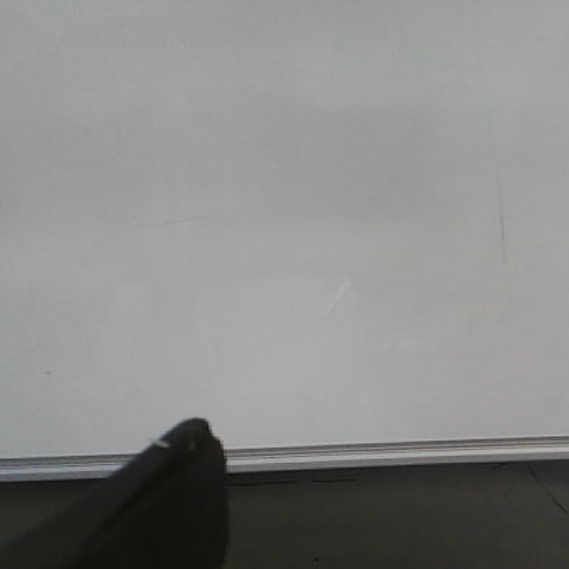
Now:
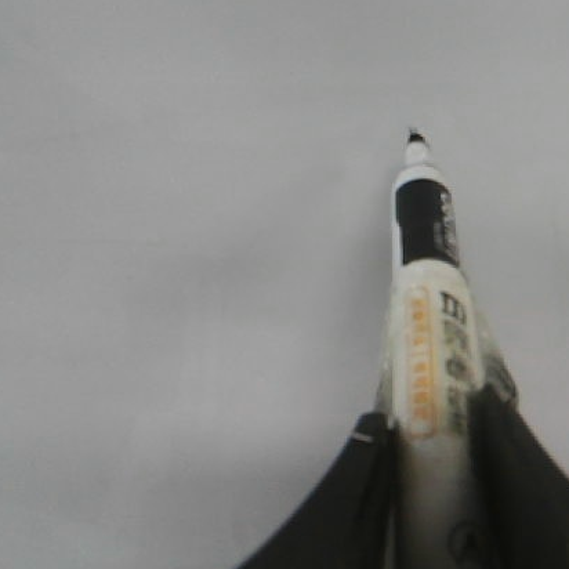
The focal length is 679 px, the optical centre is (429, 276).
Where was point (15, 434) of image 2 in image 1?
[44, 103]
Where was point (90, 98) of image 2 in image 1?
out of view
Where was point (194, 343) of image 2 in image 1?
[179, 11]
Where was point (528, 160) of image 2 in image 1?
out of view
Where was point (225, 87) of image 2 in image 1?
out of view
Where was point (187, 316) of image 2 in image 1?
out of view
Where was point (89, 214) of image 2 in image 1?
out of view
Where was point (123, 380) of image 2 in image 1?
[126, 48]
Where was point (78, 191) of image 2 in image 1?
out of view
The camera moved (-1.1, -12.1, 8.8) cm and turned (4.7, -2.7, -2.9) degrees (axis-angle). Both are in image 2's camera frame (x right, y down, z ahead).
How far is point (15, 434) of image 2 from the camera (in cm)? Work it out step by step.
Match in image 1: (44, 103)
Lens distortion: small
Without the rotation = (44, 103) rotated by (-4.7, 2.7, 2.9) degrees = (99, 147)
Shift in y = 147 - 434 = -287 px
Pixels from centre = 147 - 276 = -129 px
Depth = (focal length * move down - pixels from centre * move ahead) / shift = (679 * (-12.1) - (-129) * 8.8) / (-287) = (-8215.9 - (-1135.2)) / (-287) = -7080.7 / (-287) = 24.7 cm
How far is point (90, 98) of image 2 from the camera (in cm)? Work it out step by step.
Match in image 1: out of view, so can't triangulate
Depth by eye ~ 20.3 cm
